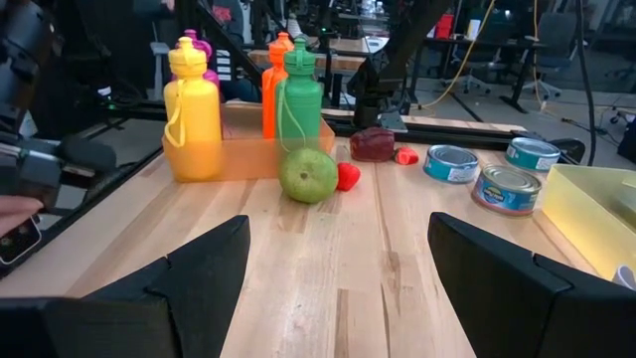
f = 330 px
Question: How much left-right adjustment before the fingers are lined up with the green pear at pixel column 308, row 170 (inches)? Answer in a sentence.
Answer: To line the gripper up with the green pear at pixel column 308, row 170, it needs to move 0.9 inches left.

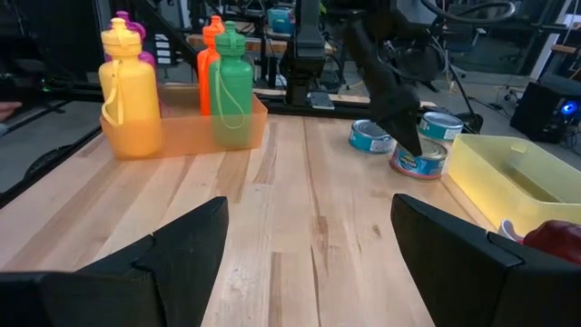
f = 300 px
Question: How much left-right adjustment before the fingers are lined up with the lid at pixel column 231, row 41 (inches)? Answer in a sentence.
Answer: To line the gripper up with the lid at pixel column 231, row 41, it needs to move 4.0 inches left.

